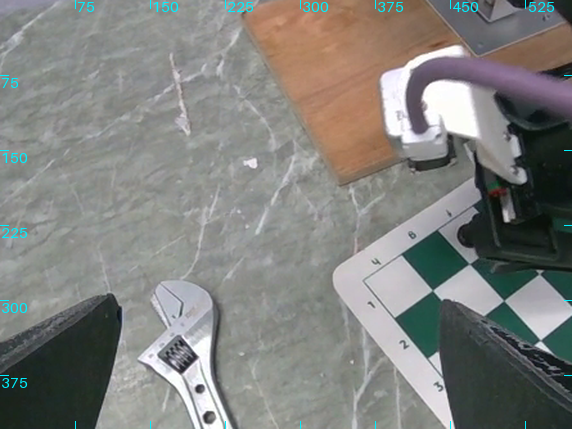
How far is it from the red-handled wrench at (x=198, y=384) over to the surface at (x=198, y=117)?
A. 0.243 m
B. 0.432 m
A.

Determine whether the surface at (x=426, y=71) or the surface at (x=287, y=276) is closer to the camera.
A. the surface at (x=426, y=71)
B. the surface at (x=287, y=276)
A.

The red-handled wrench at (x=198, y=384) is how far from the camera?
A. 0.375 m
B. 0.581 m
A.

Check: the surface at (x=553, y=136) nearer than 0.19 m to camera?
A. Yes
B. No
B.

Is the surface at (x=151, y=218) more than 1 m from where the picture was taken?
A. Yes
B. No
B.

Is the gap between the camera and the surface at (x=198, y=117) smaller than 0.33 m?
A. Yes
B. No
B.

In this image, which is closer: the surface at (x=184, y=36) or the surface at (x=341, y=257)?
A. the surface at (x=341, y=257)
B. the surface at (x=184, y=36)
A.

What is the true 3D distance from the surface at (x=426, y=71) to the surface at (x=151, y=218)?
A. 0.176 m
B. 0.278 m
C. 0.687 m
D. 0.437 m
B.

